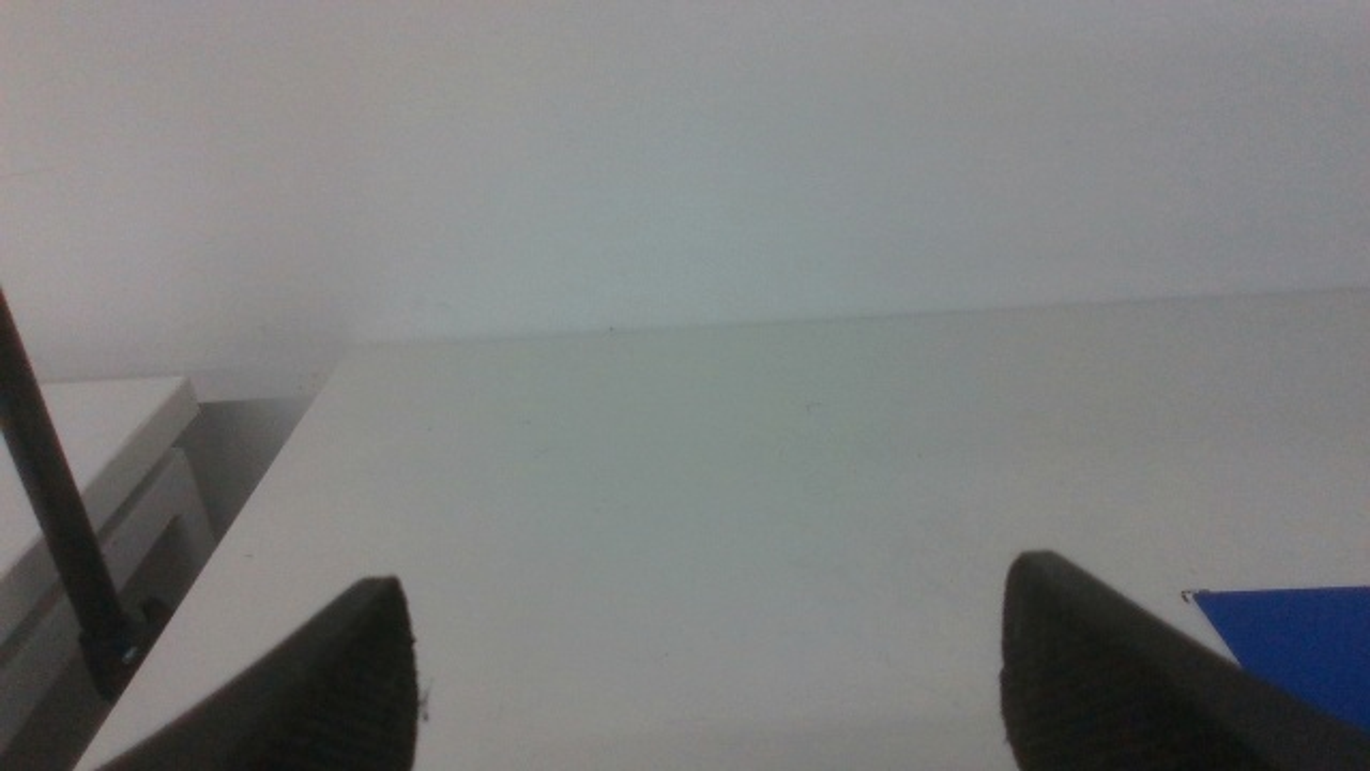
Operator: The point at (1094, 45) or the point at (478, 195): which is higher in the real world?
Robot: The point at (1094, 45) is higher.
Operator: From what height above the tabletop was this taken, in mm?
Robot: It's 252 millimetres up.
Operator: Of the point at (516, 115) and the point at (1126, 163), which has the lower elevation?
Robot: It's the point at (1126, 163).
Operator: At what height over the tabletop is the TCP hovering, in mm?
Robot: The tips are 174 millimetres up.
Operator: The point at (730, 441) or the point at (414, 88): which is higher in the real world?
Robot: It's the point at (414, 88).
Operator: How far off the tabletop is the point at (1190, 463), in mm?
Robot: It's 0 millimetres up.
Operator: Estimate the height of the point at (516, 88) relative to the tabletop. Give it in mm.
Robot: Its height is 167 millimetres.
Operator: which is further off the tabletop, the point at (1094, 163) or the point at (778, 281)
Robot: The point at (1094, 163) is higher.
